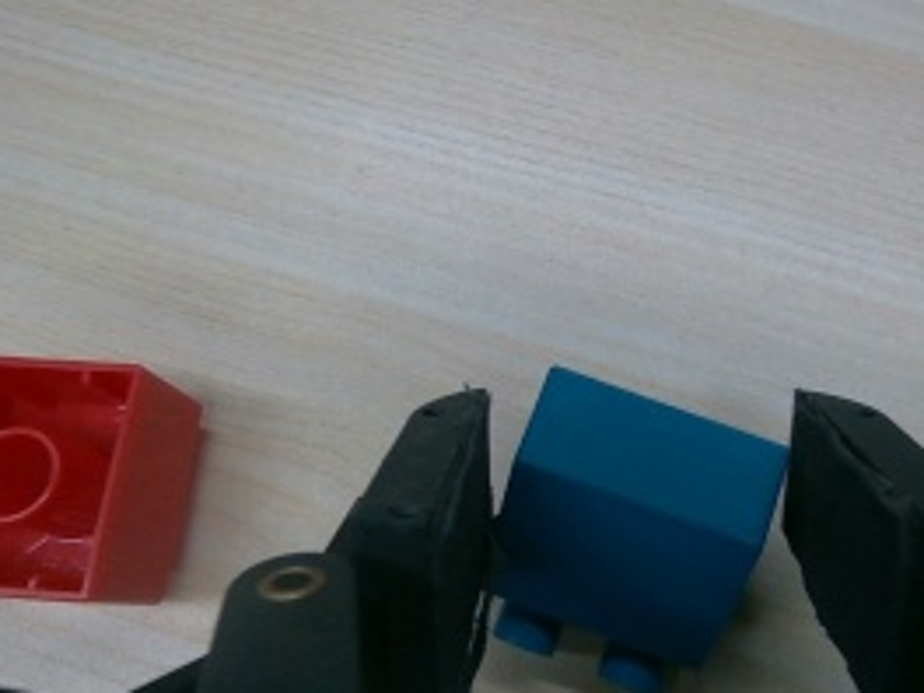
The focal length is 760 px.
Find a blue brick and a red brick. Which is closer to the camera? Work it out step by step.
Blue brick: at (631, 505), depth ≈ 8.7 cm
Red brick: at (22, 481), depth ≈ 11.0 cm
Compare the depths: 8.7 < 11.0
Closer to the camera: blue brick
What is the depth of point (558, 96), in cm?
14.5
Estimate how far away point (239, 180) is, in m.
0.139
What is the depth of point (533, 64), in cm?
14.7
